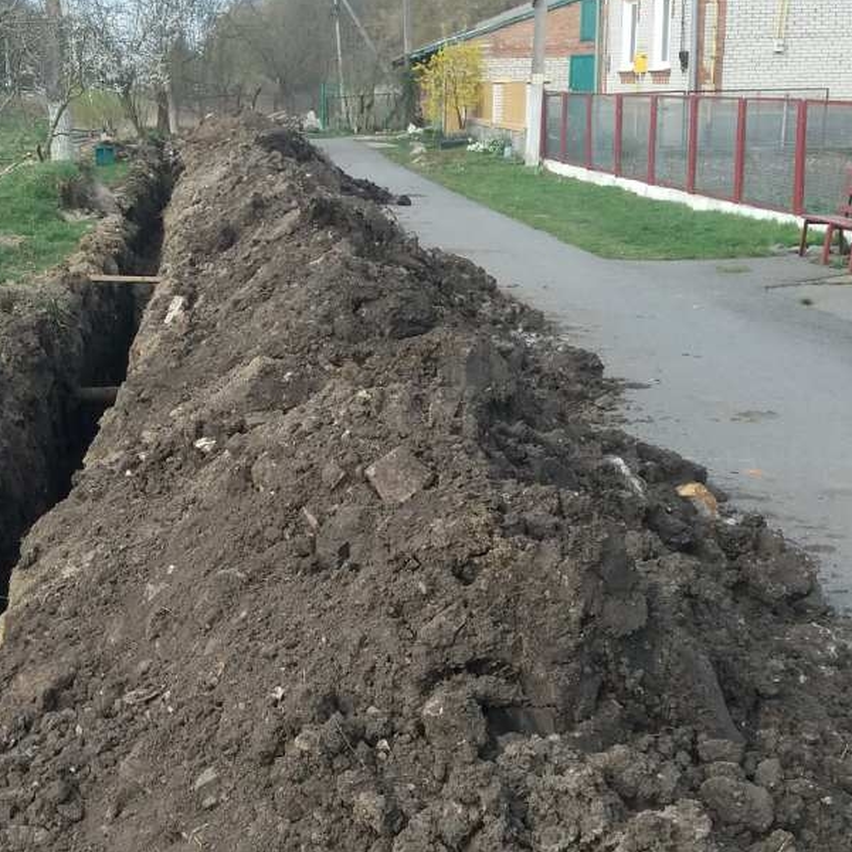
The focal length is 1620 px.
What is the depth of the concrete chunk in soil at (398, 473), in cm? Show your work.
Edge pixels: (375, 494), (421, 461)
Physical span ≈ 16.9 cm
Apparent span = √((421 − 375)² + (494 − 461)²) = 57 px
Depth = focal length × physical span ÷ apparent span = 1620 × 16.9 ÷ 57 = 480.3 cm
